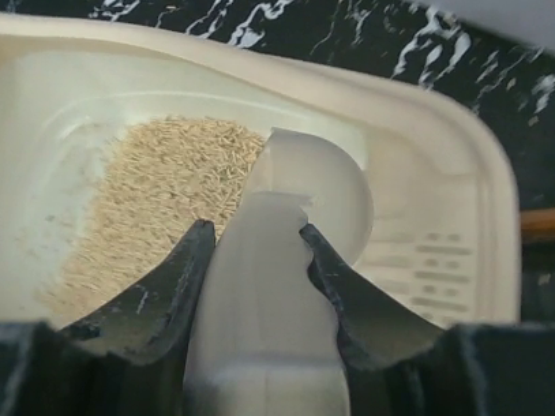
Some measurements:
What is the depth value of the point at column 12, row 303? Give it in centimetres.
38.8
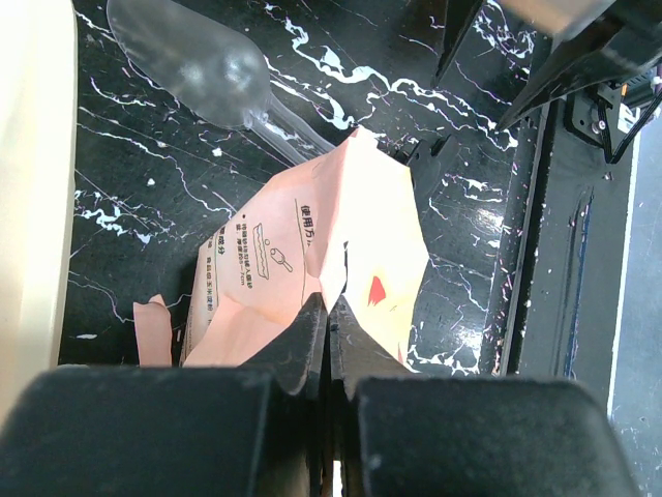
What is the depth value of the point at column 112, row 278? Give it in centimetres.
24.7
